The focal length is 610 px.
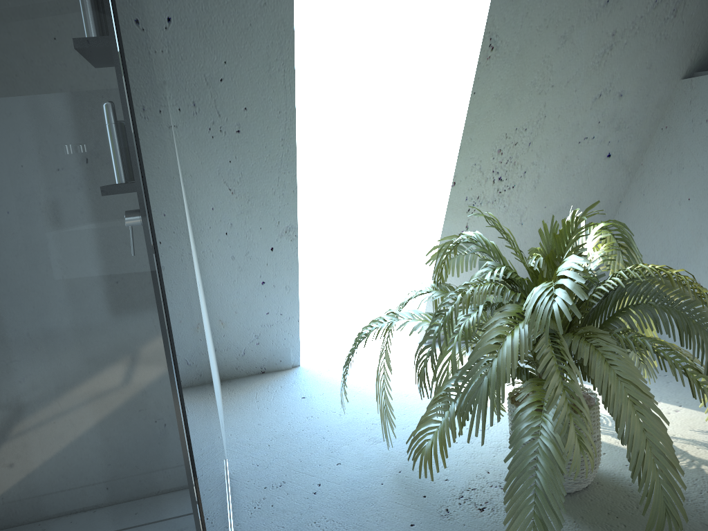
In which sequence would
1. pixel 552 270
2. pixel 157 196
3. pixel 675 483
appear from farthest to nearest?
pixel 552 270
pixel 675 483
pixel 157 196

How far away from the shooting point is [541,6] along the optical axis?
2105 mm

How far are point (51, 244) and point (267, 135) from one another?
4.98 ft

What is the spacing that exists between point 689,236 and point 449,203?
3.34ft

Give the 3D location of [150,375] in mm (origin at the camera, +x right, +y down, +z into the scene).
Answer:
(-281, 151, 845)

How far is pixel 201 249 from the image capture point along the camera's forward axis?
8.19 feet

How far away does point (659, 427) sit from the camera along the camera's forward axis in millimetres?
1452

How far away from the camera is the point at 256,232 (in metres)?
2.51

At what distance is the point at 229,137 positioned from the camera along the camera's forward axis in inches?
84.9

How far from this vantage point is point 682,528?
4.88ft

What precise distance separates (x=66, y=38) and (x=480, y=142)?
1944mm

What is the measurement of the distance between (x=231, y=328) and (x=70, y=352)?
7.07ft

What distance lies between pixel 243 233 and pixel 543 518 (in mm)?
1598

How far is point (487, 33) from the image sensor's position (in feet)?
6.97

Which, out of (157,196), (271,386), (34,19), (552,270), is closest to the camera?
(34,19)

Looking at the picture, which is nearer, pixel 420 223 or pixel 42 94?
pixel 42 94

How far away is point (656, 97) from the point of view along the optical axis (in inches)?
100

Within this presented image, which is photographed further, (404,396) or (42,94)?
(404,396)

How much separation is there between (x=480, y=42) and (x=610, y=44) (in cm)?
53

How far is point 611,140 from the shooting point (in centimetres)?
266

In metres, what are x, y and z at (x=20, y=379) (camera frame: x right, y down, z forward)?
(-0.39, 0.13, 0.72)

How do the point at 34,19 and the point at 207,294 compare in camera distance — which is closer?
the point at 34,19

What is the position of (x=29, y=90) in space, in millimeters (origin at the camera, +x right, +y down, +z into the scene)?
(-378, -203, 714)
